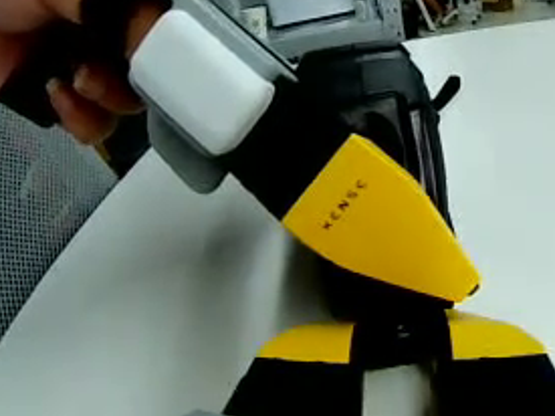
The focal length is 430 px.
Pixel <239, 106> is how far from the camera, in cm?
Somewhere near 9.0 centimetres.
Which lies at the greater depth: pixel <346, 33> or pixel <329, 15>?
That's pixel <329, 15>.
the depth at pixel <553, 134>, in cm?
20.3 centimetres from the camera.
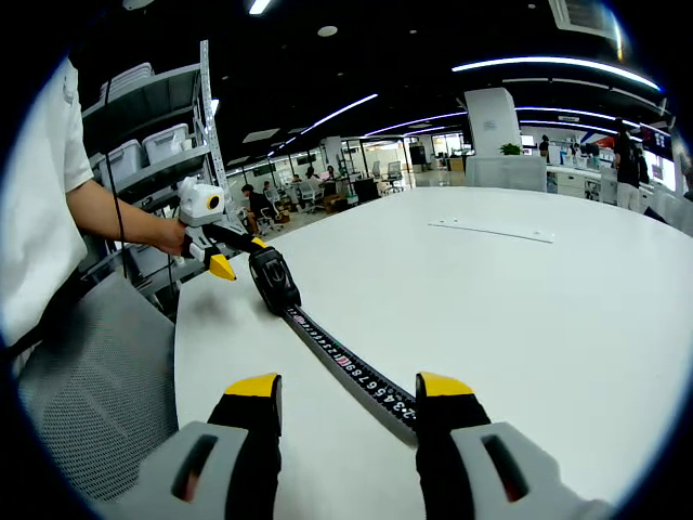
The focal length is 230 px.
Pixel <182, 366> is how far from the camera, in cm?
Somewhere near 22.4 centimetres.
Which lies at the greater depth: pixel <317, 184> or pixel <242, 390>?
That's pixel <317, 184>.
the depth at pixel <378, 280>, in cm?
33.2 centimetres from the camera.
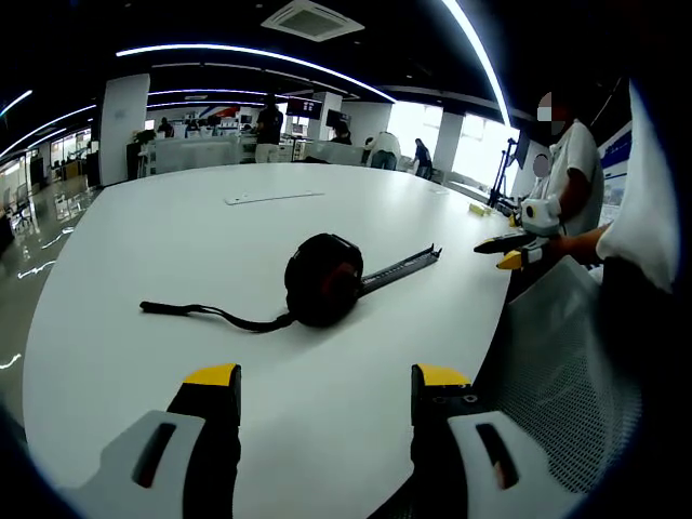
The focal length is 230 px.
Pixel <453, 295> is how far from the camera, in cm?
Somewhere near 32.8 centimetres.
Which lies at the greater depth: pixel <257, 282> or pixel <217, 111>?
That's pixel <217, 111>.
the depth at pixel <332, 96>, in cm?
585.9 centimetres from the camera.
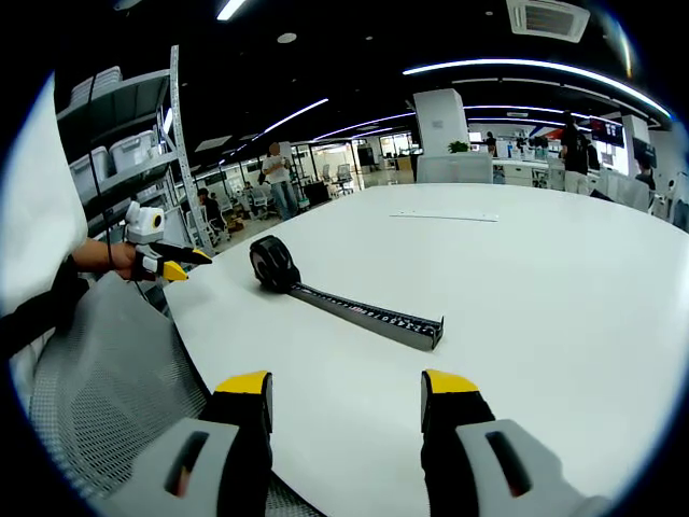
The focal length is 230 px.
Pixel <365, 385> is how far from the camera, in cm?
Somewhere near 17.5 centimetres.
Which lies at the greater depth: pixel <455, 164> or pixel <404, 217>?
That's pixel <455, 164>.
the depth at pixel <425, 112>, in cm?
405.1 centimetres from the camera.
